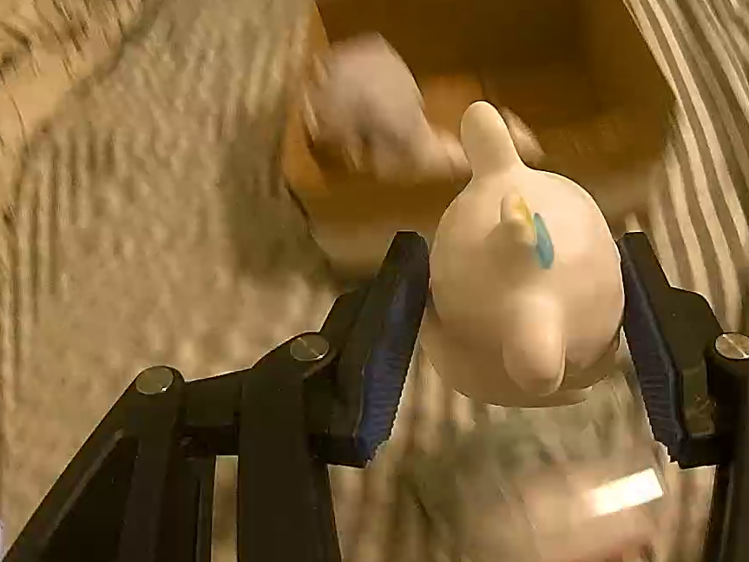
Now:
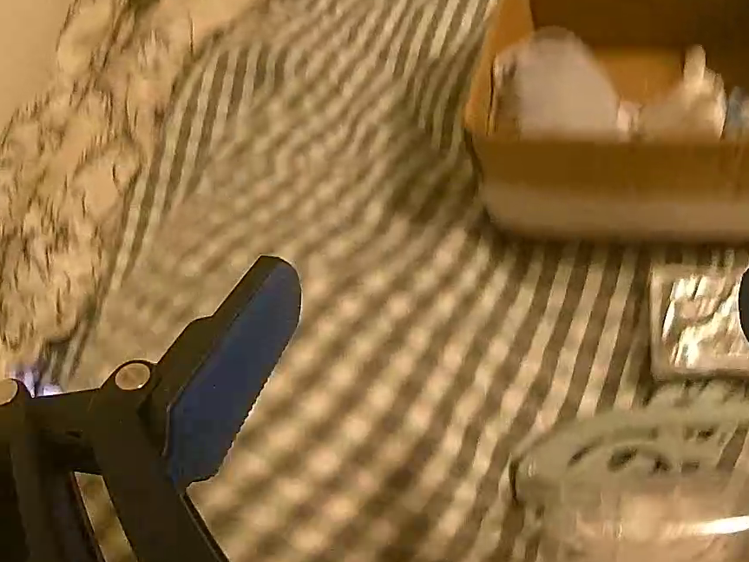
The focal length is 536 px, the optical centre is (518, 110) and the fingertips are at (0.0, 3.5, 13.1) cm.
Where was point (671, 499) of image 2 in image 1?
[568, 487]
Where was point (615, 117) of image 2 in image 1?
[428, 147]
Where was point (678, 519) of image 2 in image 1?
[581, 503]
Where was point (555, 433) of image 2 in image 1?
[444, 452]
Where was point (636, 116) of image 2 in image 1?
[445, 143]
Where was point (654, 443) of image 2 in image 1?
[535, 442]
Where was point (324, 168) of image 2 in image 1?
[170, 243]
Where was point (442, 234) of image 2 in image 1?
[288, 288]
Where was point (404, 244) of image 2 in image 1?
[256, 305]
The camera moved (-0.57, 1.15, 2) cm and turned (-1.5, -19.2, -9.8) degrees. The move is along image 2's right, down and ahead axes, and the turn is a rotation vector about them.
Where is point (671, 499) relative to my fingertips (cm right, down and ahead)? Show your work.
Match in image 1: (568, 487)
Lens distortion: too large to triangulate
Depth by eye ≈ 17.4 cm
Right of the camera ≈ 6.4 cm
Down from the camera ≈ 16.3 cm
Offset = (right, down, depth) - fingertips = (6.4, 16.3, 17.4) - (0.0, 3.5, 13.1) = (6.4, 12.8, 4.3) cm
Is that point where the fingertips would close? no
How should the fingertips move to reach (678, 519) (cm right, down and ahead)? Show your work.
Match in image 1: (581, 503)
Lens distortion: too large to triangulate
Depth by eye ≈ 16.4 cm
Right of the camera ≈ 6.5 cm
Down from the camera ≈ 16.7 cm
Offset = (right, down, depth) - fingertips = (6.5, 16.7, 16.4) - (0.0, 3.5, 13.1) = (6.5, 13.2, 3.3) cm
Is that point where the fingertips would close? no
